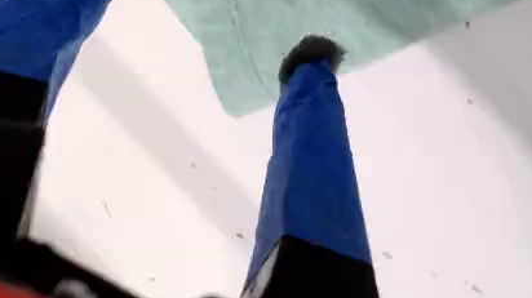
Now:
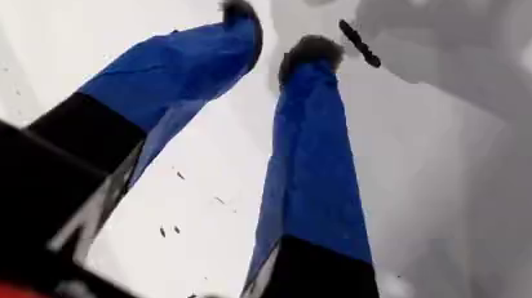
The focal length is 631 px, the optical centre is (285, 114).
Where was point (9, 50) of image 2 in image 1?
[192, 131]
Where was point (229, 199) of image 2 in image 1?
[511, 266]
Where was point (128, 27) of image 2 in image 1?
[392, 133]
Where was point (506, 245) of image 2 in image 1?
out of view
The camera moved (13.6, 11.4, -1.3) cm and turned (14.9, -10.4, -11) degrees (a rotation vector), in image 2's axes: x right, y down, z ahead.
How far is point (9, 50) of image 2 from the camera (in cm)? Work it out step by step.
Same point in image 1: (192, 131)
Lens distortion: small
Without the rotation = (192, 131) rotated by (-14.9, 10.4, 11) degrees = (288, 291)
Shift in x = 288 - 9 = 279 px
Pixels from centre = 288 - 285 = 3 px
Depth = (focal length * move right - pixels from centre * move ahead) / shift = (631 * 13.6 - 3 * (-1.3)) / 279 = (8581.6 - (-3.9)) / 279 = 8585.5 / 279 = 30.8 cm
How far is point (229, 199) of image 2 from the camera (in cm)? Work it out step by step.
Same point in image 1: (511, 266)
Lens distortion: small
Without the rotation = (511, 266) rotated by (-14.9, 10.4, 11) degrees = (629, 543)
Shift in x = 629 - 229 = 400 px
Pixels from centre = 629 - 285 = 344 px
Depth = (focal length * move right - pixels from centre * move ahead) / shift = (631 * 13.6 - 344 * (-1.3)) / 400 = (8581.6 - (-447.2)) / 400 = 9028.8 / 400 = 22.6 cm
